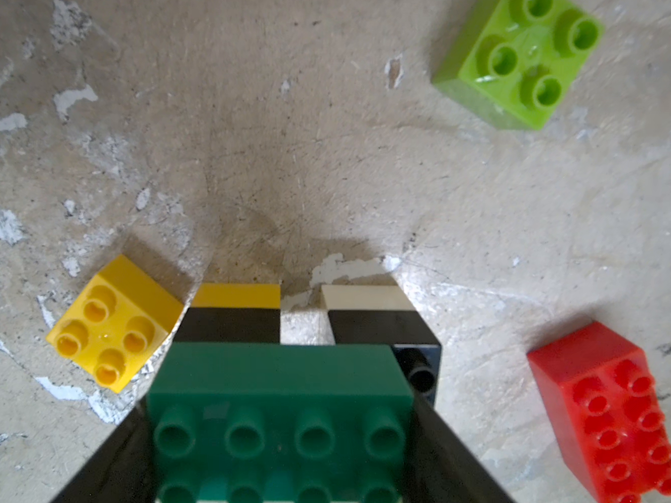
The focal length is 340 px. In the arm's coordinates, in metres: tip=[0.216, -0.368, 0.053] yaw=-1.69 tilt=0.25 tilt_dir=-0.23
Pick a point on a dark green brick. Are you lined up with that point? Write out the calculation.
Dark green brick: pixel (276, 424)
Going straight down, the gripper lands at: (285, 410)
Gap right in the image ≈ -0.002 m
Gap up in the image ≈ 0.011 m (as if seen from straight overhead; perspective puts the point's pixel below the landing spot)
Image right, in the arm's axes = (cos(yaw), sin(yaw)) = (cos(-1.69), sin(-1.69)) = (-0.119, -0.993)
Image up, in the arm's axes = (-sin(yaw), cos(yaw)) = (0.993, -0.119)
Move = gap right × image right + gap up × image up = -0.002 × (-0.119, -0.993) + 0.011 × (0.993, -0.119) = (0.011, 0.001) m
Goal = tip + move = (0.216, -0.368) + (0.011, 0.001) = (0.227, -0.367) m
Distance to move = √(0.011² + 0.001²) = 0.011 m
Lined up (within 0.02 m)? 0.011 < 0.02, so yes
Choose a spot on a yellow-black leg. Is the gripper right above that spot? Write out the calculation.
Yellow-black leg: pixel (232, 321)
Going straight down, the gripper lands at: (285, 410)
Gap right in the image ≈ -0.016 m
Gap up in the image ≈ 0.016 m
Image right, in the arm's axes = (cos(yaw), sin(yaw)) = (cos(-1.69), sin(-1.69)) = (-0.119, -0.993)
Image up, in the arm's axes = (-sin(yaw), cos(yaw)) = (0.993, -0.119)
Move = gap right × image right + gap up × image up = -0.016 × (-0.119, -0.993) + 0.016 × (0.993, -0.119) = (0.018, 0.014) m
Goal = tip + move = (0.216, -0.368) + (0.018, 0.014) = (0.234, -0.354) m
Distance to move = √(0.018² + 0.014²) = 0.023 m
Lined up (within 0.02 m)? 0.023 ≥ 0.02, so no
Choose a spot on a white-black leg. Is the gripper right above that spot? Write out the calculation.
White-black leg: pixel (376, 328)
Going straight down, the gripper lands at: (285, 410)
Gap right in the image ≈ 0.029 m
Gap up in the image ≈ 0.015 m
Image right, in the arm's axes = (cos(yaw), sin(yaw)) = (cos(-1.69), sin(-1.69)) = (-0.119, -0.993)
Image up, in the arm's axes = (-sin(yaw), cos(yaw)) = (0.993, -0.119)
Move = gap right × image right + gap up × image up = 0.029 × (-0.119, -0.993) + 0.015 × (0.993, -0.119) = (0.011, -0.031) m
Goal = tip + move = (0.216, -0.368) + (0.011, -0.031) = (0.227, -0.399) m
Distance to move = √(0.011² + (-0.031)²) = 0.033 m
Lined up (within 0.02 m)? 0.033 ≥ 0.02, so no
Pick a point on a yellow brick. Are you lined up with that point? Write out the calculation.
Yellow brick: pixel (113, 321)
Going straight down, the gripper lands at: (285, 410)
Gap right in the image ≈ -0.058 m
Gap up in the image ≈ 0.011 m
Image right, in the arm's axes = (cos(yaw), sin(yaw)) = (cos(-1.69), sin(-1.69)) = (-0.119, -0.993)
Image up, in the arm's axes = (-sin(yaw), cos(yaw)) = (0.993, -0.119)
Move = gap right × image right + gap up × image up = -0.058 × (-0.119, -0.993) + 0.011 × (0.993, -0.119) = (0.018, 0.056) m
Goal = tip + move = (0.216, -0.368) + (0.018, 0.056) = (0.234, -0.312) m
Distance to move = √(0.018² + 0.056²) = 0.059 m
Lined up (within 0.02 m)? 0.059 ≥ 0.02, so no
